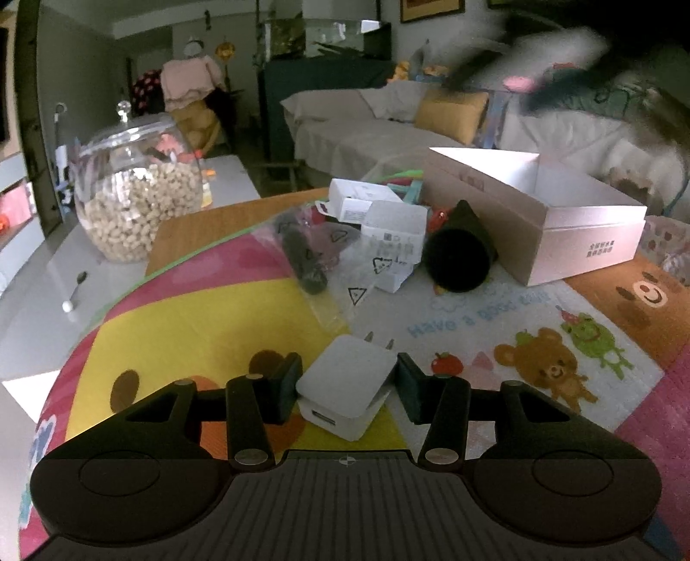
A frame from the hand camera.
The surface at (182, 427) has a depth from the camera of 6.6 cm.
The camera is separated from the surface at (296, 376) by 12.7 cm.
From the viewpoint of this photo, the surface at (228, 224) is 35.3 cm away.
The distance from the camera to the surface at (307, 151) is 172.9 cm.
